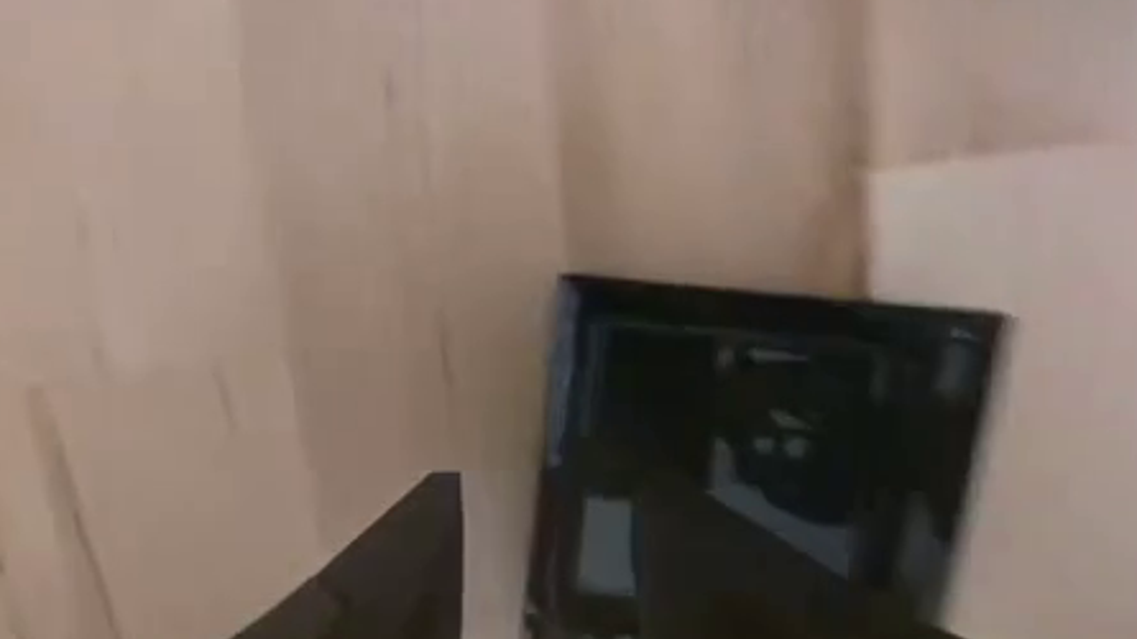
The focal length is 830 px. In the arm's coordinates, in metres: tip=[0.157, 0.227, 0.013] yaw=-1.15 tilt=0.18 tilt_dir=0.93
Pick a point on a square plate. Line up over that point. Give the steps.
Square plate: pixel (762, 474)
Spot straight below the gripper: (552, 471)
Offset right in the image ~ 0.029 m
Offset up in the image ~ 0.001 m
Image right, in the arm's axes = (cos(yaw), sin(yaw)) = (cos(-1.15), sin(-1.15)) = (0.408, -0.913)
Image up, in the arm's axes = (-sin(yaw), cos(yaw)) = (0.913, 0.408)
Move = offset right * image right + offset up * image up = 0.029 * (0.408, -0.913) + 0.001 * (0.913, 0.408) = (0.013, -0.026) m
Goal = tip + move = (0.157, 0.227) + (0.013, -0.026) = (0.170, 0.201) m
Distance to move = sqrt(0.013**2 + (-0.026)**2) = 0.029 m
Lined up before moving (within 0.02 m)? 0.029 >= 0.02, so no
